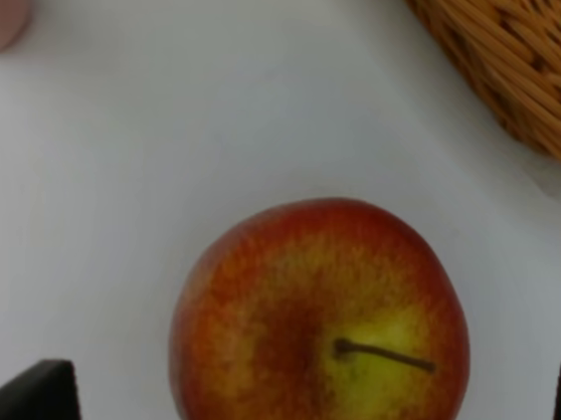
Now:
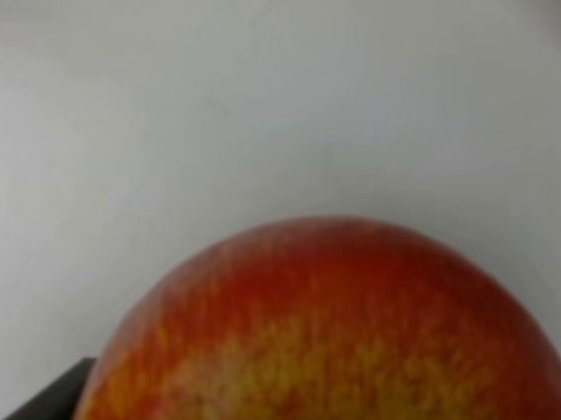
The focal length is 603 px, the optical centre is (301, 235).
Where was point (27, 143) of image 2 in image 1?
[91, 149]
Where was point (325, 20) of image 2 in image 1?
[288, 91]
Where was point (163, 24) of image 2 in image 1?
[186, 83]
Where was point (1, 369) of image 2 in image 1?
[55, 300]
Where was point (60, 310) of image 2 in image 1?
[101, 262]
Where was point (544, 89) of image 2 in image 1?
[420, 147]
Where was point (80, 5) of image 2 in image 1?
[135, 66]
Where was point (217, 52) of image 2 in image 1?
[219, 104]
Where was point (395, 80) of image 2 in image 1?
[330, 132]
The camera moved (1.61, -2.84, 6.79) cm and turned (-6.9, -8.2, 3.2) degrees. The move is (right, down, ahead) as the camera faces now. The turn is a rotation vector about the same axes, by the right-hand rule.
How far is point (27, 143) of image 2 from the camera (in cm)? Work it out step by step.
In image 1: (91, 149)
Lens distortion: small
With the camera's turn undone = (91, 149) rotated by (6.9, 8.2, -3.2) degrees = (174, 88)
Parallax in x = 174 - 27 = 147 px
Pixels from centre = 174 - 301 = -127 px
Depth = (focal length * move right - pixels from centre * move ahead) / parallax = (603 * 1.61 - (-127) * 6.79) / 147 = (970.83 - (-862.33)) / 147 = 1833.16 / 147 = 12.5 cm
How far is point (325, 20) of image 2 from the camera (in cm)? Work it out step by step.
In image 1: (288, 91)
Lens distortion: small
With the camera's turn undone = (288, 91) rotated by (6.9, 8.2, -3.2) degrees = (365, 9)
Parallax in x = 365 - 325 = 40 px
Pixels from centre = 365 - 301 = 64 px
Depth = (focal length * move right - pixels from centre * move ahead) / parallax = (603 * 1.61 - 64 * 6.79) / 40 = (970.83 - 434.56) / 40 = 536.27 / 40 = 13.4 cm
